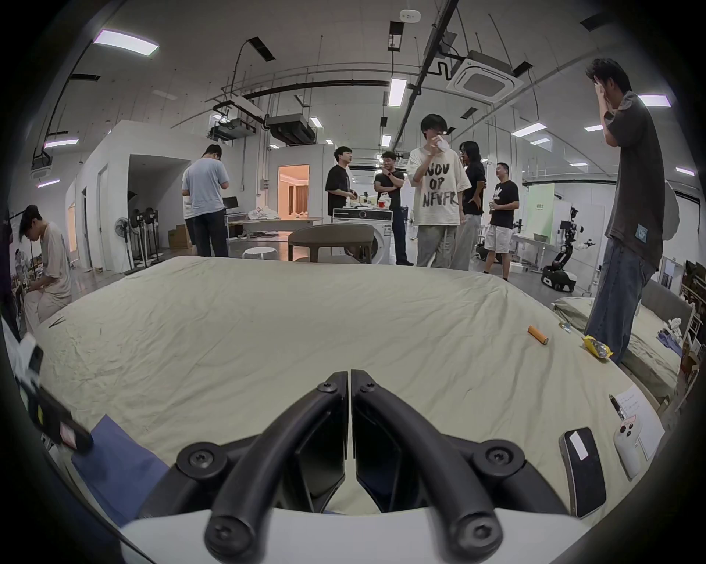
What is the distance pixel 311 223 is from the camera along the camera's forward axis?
6.723 ft

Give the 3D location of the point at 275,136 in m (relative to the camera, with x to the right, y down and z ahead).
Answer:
(-2.333, -4.366, 4.977)

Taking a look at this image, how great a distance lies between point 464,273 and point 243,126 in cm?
678.9

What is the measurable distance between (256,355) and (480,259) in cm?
519.0

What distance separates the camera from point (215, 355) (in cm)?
34.2

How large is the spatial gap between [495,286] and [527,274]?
13.098ft

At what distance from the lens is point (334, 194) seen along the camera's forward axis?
2.44 m

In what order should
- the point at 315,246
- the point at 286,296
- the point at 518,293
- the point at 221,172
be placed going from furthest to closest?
the point at 221,172 > the point at 315,246 > the point at 518,293 > the point at 286,296

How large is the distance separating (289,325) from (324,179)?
6.91 m

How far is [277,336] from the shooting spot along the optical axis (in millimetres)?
425

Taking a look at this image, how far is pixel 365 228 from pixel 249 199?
6.28 m

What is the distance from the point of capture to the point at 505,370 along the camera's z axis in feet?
1.06

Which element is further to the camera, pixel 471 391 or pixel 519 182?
pixel 519 182

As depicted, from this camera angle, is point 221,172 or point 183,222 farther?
point 183,222

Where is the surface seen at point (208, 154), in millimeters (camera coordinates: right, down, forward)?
(-1575, -1395, 1633)

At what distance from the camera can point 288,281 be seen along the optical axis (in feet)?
2.46

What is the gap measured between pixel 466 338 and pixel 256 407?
0.45 meters

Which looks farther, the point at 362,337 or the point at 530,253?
the point at 530,253

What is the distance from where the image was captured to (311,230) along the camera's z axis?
1.18 metres

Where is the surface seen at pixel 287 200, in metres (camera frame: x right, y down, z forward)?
(-2.346, -2.935, 6.840)

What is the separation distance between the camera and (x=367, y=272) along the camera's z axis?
894mm

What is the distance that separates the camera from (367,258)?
1.40 metres

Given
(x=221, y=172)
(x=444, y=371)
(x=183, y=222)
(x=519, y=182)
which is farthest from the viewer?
(x=519, y=182)
